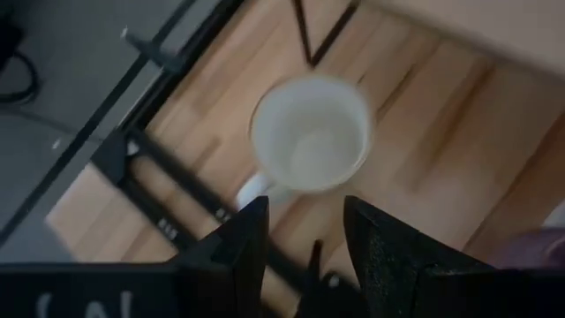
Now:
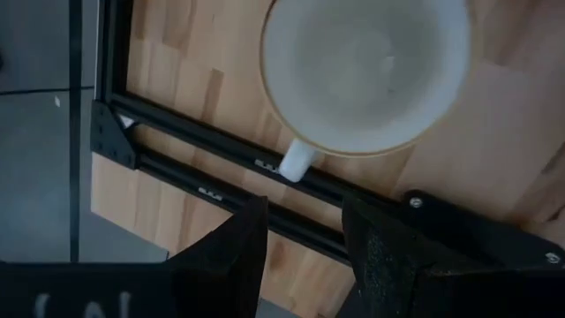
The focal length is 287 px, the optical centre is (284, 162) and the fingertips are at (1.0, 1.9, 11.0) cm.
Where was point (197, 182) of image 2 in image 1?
[161, 215]
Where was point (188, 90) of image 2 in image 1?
[190, 145]
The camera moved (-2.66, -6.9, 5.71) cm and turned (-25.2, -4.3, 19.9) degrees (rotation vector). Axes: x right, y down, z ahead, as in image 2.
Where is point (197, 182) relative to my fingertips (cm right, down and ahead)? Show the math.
Match in image 1: (161, 215)
Lens distortion: small
Without the rotation = (161, 215) rotated by (25.2, 4.3, -19.9) degrees = (190, 124)
Shift in y = 124 - 182 = -58 px
Pixels from centre = 124 - 162 = -38 px
Depth = (focal length * move down - pixels from centre * move ahead) / shift = (287 * (-6.9) - (-38) * 5.71) / (-58) = (-1980.3 - (-216.98)) / (-58) = -1763.32 / (-58) = 30.4 cm
Right of the camera = (x - centre x) * depth / focal length = (197 - 284) * 30.4 / 287 = -9.2 cm
Down from the camera = (y - centre y) * depth / focal length = (182 - 162) * 30.4 / 287 = 2.1 cm
From the fingertips = (right, down, depth) - fingertips = (-9.2, 2.1, 30.4) - (1.0, 1.9, 11.0) = (-10.2, 0.2, 19.4) cm
Would the fingertips close on that exact spot? no
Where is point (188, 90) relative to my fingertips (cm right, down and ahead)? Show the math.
Match in image 1: (190, 145)
Lens distortion: small
Without the rotation = (190, 145) rotated by (25.2, 4.3, -19.9) degrees = (181, 45)
Shift in y = 45 - 90 = -45 px
Pixels from centre = 45 - 162 = -117 px
Depth = (focal length * move down - pixels from centre * move ahead) / shift = (287 * (-6.9) - (-117) * 5.71) / (-45) = (-1980.3 - (-668.07)) / (-45) = -1312.23 / (-45) = 29.2 cm
Right of the camera = (x - centre x) * depth / focal length = (188 - 284) * 29.2 / 287 = -9.8 cm
Down from the camera = (y - centre y) * depth / focal length = (90 - 162) * 29.2 / 287 = -7.3 cm
From the fingertips = (right, down, depth) - fingertips = (-9.8, -7.3, 29.2) - (1.0, 1.9, 11.0) = (-10.8, -9.2, 18.2) cm
Would the fingertips close on that exact spot? no
